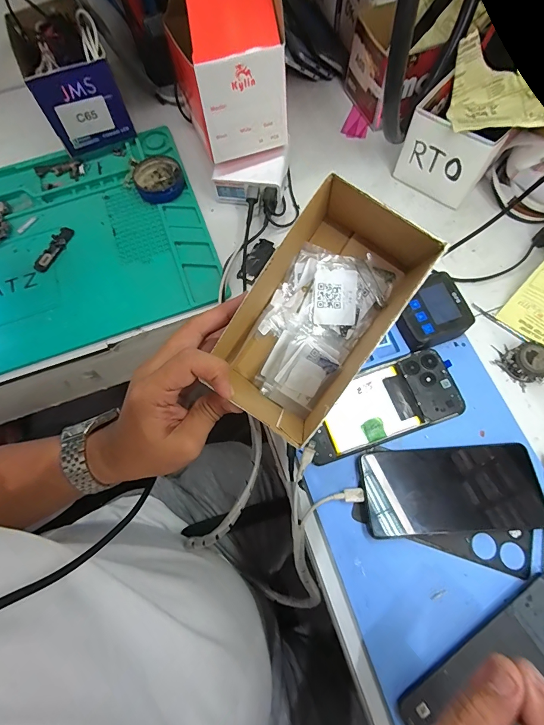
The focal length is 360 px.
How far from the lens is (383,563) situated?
1.072ft

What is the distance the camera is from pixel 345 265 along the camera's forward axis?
33.1cm

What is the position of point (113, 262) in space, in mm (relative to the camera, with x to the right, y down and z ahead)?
(-193, -121, 440)

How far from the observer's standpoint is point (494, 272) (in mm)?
434

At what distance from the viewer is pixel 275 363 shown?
0.342 meters

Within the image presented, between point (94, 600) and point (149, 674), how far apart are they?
0.217 ft

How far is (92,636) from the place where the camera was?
23.0 cm

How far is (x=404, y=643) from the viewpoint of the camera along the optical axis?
30.5cm

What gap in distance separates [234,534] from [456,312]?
0.382 m

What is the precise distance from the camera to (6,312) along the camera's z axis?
42.6cm

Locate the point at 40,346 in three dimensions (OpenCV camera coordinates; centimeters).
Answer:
(-26.0, -1.8, 40.8)

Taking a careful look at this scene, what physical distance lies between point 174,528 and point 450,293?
0.433m

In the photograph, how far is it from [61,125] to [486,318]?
565 millimetres

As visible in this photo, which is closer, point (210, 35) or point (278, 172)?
point (210, 35)

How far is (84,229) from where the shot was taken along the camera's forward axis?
461 millimetres

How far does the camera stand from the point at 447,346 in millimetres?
398

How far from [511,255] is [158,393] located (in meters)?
0.444

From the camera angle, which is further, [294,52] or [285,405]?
[294,52]

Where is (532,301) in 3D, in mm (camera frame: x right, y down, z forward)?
(291, -68, 405)

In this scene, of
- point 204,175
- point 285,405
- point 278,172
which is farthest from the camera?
point 204,175

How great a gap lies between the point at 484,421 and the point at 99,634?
37.4 cm

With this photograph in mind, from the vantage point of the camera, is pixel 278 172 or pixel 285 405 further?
pixel 278 172

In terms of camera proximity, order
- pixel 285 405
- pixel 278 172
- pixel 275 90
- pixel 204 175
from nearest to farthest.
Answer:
1. pixel 285 405
2. pixel 275 90
3. pixel 278 172
4. pixel 204 175
